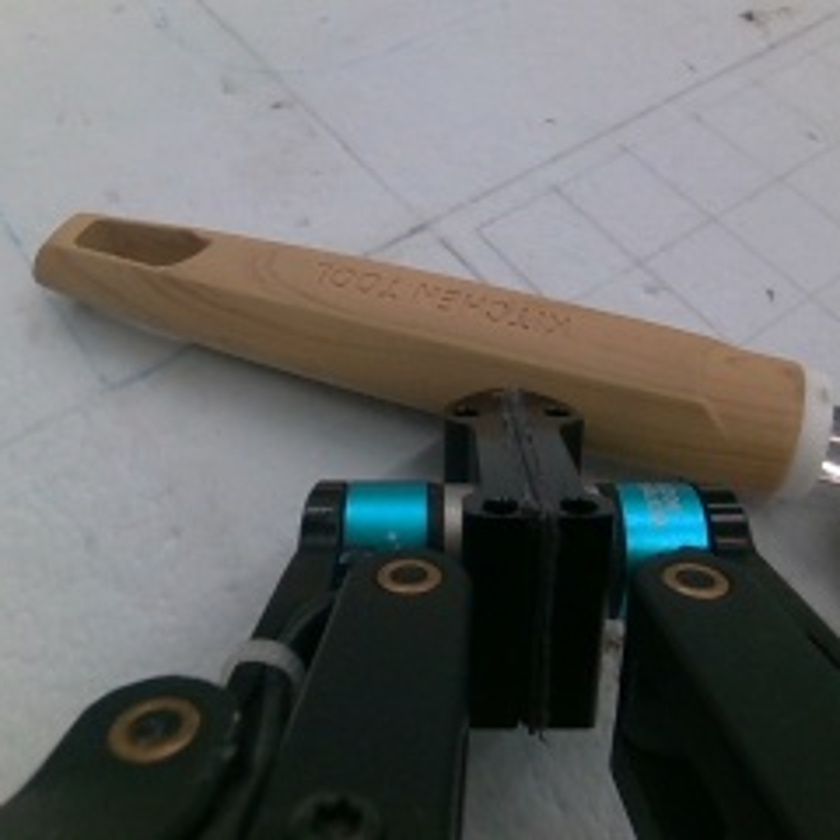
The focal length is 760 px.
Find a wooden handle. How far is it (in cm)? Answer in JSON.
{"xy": [701, 411], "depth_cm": 9.3}
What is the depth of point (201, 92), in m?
0.164
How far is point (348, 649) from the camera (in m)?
0.060
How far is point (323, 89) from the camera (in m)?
0.165
